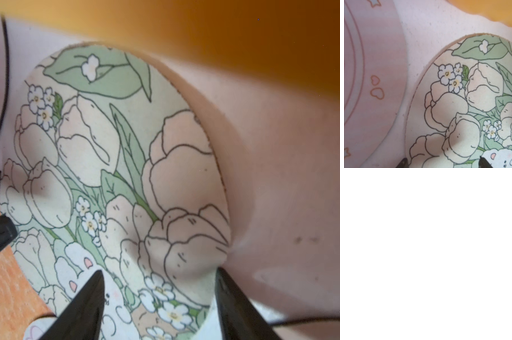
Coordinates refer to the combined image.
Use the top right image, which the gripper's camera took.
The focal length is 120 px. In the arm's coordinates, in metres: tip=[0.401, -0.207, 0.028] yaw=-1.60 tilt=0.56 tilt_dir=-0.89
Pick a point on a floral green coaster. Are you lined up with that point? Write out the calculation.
Floral green coaster: pixel (465, 113)
Going straight down, the gripper lands at: (436, 157)
Gap right in the picture ~ 0.031 m
Gap up in the picture ~ 0.036 m
Picture right, in the arm's axes = (cos(yaw), sin(yaw)) = (cos(-1.60), sin(-1.60)) = (-0.029, -1.000)
Picture up, in the arm's axes = (-sin(yaw), cos(yaw)) = (1.000, -0.029)
Move = gap right * picture right + gap up * picture up = 0.031 * (-0.029, -1.000) + 0.036 * (1.000, -0.029) = (0.035, -0.032) m
Goal = tip + move = (0.401, -0.207) + (0.035, -0.032) = (0.436, -0.239) m
Distance to move = sqrt(0.035**2 + (-0.032)**2) = 0.047 m
Lined up (within 0.02 m)? 0.047 >= 0.02, so no
